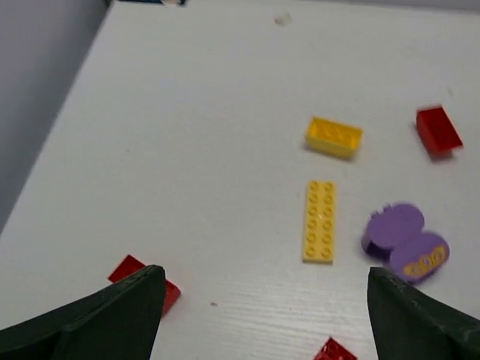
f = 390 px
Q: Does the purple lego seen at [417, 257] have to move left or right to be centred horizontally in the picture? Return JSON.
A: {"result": "left"}
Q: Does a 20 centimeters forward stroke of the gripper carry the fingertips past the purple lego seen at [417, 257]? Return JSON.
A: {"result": true}
